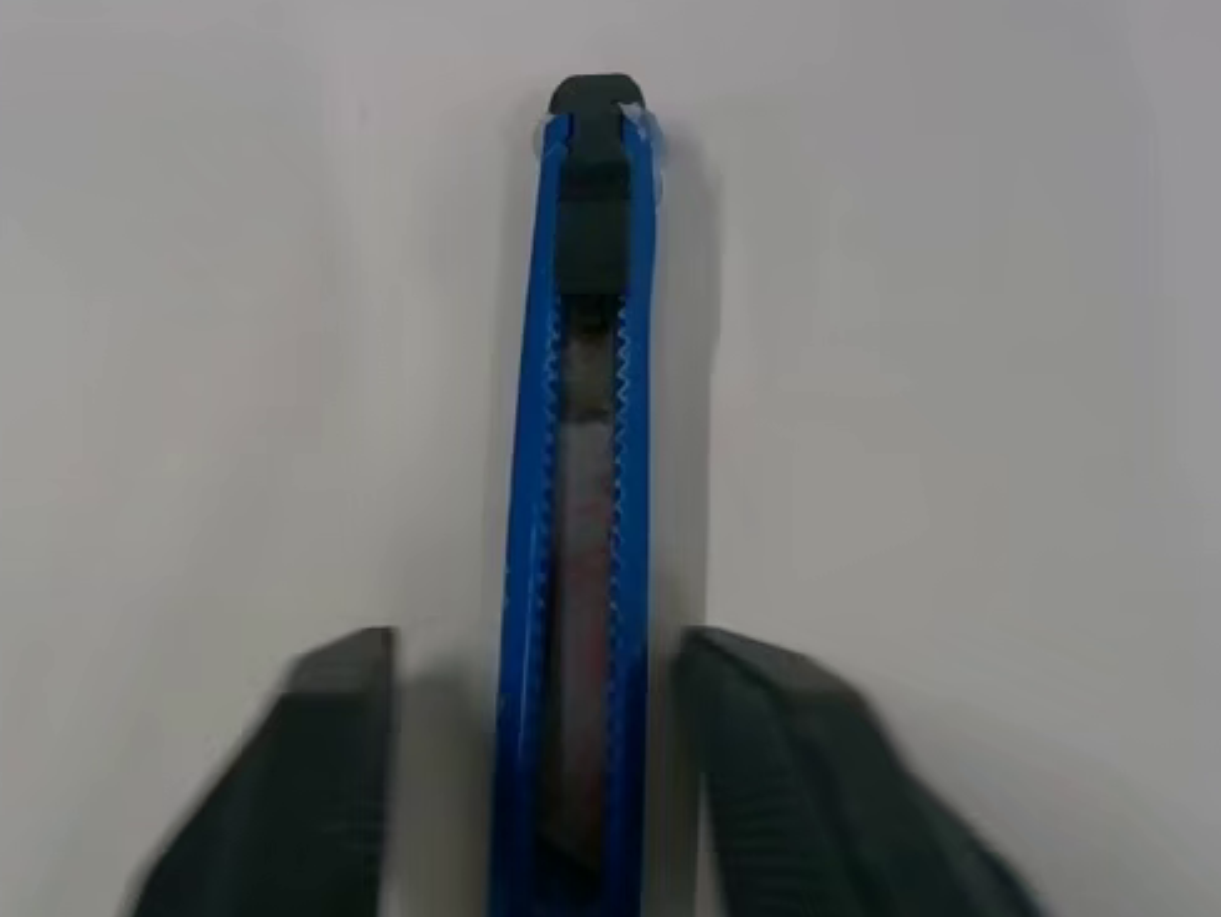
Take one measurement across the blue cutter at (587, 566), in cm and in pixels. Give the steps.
True size ≈ 1.5 cm
Edge pixels: (506, 564), (645, 568)
Apparent size = √((645 - 506)² + (568 - 564)²) = 139 px
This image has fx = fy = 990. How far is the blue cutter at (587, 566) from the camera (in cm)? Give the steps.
Depth = focal length × true size / apparent size = 990 × 1.5 / 139 = 10.7 cm
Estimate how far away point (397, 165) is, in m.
0.126
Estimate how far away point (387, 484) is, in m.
0.112
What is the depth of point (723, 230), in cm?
11.4
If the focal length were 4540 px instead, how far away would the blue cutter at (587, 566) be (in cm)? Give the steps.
Depth = focal length × true size / apparent size = 4540 × 1.5 / 139 = 49.0 cm
